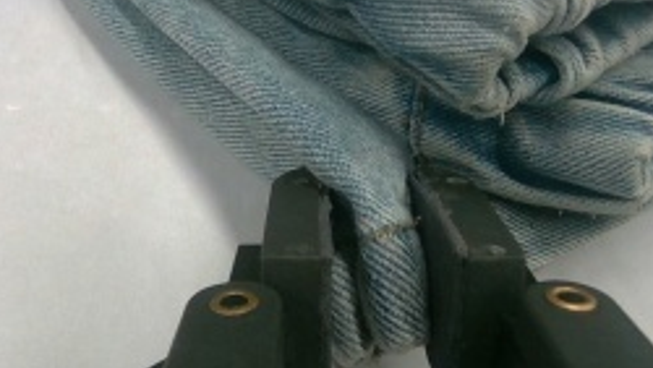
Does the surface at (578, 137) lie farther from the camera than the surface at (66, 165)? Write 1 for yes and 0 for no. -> 0
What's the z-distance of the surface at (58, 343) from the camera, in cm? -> 10.1 centimetres
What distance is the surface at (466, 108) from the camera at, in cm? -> 9.0 centimetres
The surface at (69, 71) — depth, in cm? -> 13.5 centimetres
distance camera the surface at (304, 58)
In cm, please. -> 10.1 centimetres
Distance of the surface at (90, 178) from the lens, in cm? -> 12.0 centimetres
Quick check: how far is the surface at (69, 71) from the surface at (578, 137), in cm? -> 11.1 centimetres
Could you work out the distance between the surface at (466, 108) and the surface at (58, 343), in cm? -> 8.2 centimetres
